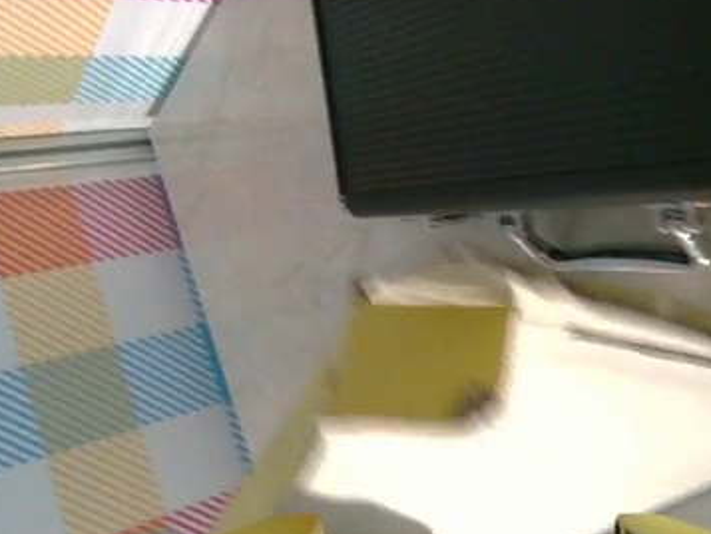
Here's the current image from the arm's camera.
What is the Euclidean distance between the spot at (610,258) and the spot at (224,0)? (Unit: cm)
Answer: 42.4
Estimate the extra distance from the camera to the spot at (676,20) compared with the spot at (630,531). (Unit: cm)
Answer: 16.1
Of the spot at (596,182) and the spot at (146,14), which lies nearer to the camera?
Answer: spot at (596,182)
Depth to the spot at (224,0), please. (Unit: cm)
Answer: 64.6
